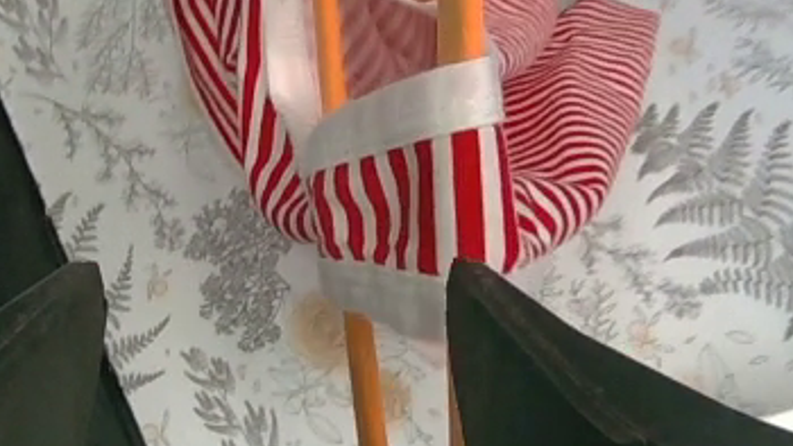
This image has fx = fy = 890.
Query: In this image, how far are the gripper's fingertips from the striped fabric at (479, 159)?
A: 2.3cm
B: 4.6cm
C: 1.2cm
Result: B
